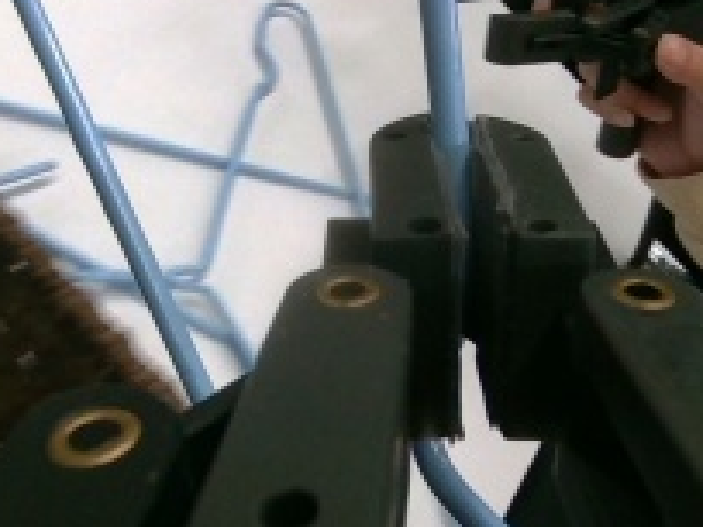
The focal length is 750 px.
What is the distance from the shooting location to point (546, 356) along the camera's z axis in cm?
8.9

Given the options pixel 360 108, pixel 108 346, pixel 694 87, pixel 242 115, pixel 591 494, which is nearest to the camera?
pixel 591 494

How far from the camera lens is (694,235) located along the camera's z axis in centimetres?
43.7

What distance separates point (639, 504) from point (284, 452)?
3.7 centimetres

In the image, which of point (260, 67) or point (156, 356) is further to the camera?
point (260, 67)

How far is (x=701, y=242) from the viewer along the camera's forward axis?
0.437 metres

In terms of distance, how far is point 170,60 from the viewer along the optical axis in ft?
1.312

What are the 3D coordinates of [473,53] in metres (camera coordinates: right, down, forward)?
(0.094, -0.161, 0.561)

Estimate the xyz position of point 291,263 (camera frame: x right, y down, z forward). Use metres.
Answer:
(-0.029, 0.000, 0.373)

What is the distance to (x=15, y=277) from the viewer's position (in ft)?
0.597

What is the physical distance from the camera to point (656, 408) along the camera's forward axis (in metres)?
0.062

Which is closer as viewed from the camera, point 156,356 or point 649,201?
point 156,356

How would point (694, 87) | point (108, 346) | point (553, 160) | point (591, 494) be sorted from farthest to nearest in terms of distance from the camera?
point (694, 87) → point (108, 346) → point (553, 160) → point (591, 494)

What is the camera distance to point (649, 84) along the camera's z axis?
0.383 meters

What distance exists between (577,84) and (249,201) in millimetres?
368

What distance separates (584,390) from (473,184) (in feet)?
0.117

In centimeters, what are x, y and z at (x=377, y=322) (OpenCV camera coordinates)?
(0.3, 0.6, 7.5)

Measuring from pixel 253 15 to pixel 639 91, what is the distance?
231mm

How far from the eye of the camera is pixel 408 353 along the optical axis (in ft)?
0.235

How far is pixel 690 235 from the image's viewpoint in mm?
440

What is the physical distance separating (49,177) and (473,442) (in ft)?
0.769

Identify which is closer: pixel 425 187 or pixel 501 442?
pixel 425 187

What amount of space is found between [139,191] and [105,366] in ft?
0.597
